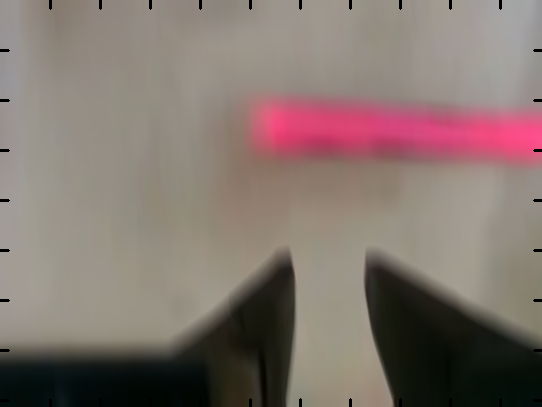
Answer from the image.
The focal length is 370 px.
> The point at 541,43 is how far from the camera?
141 millimeters
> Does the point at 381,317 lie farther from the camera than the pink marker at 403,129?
no
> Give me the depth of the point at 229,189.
144 millimeters
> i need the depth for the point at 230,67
137 millimeters
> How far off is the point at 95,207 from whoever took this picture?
143 millimeters
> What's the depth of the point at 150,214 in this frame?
144 millimeters
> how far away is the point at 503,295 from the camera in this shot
159 millimeters
